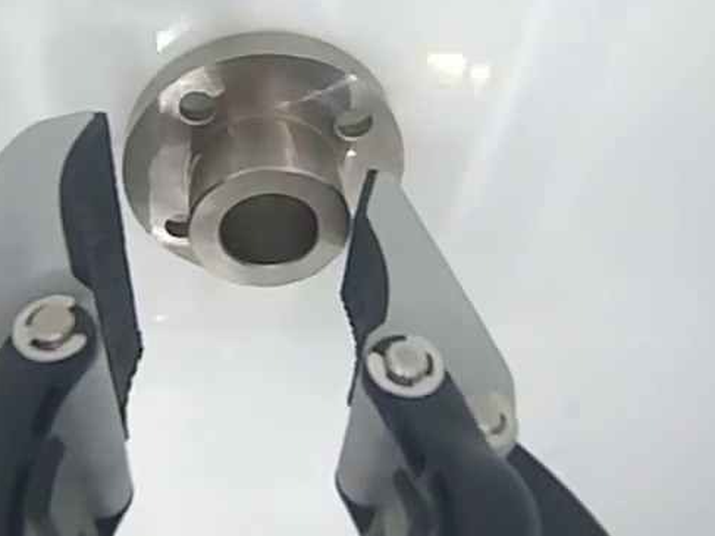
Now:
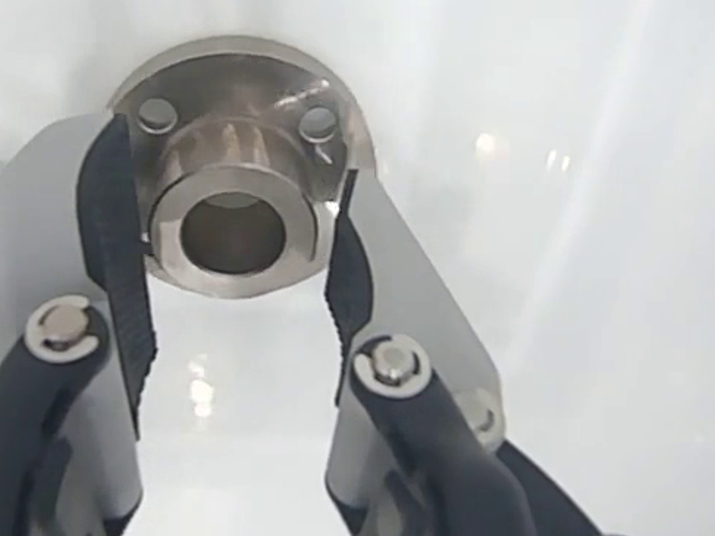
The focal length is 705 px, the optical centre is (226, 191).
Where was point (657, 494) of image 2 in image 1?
[574, 395]
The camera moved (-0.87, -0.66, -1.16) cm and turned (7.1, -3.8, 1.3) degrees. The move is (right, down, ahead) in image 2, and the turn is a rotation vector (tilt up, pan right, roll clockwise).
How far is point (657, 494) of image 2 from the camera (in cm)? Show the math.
Same point in image 1: (574, 395)
Lens distortion: too large to triangulate
Depth by eye ≈ 20.2 cm
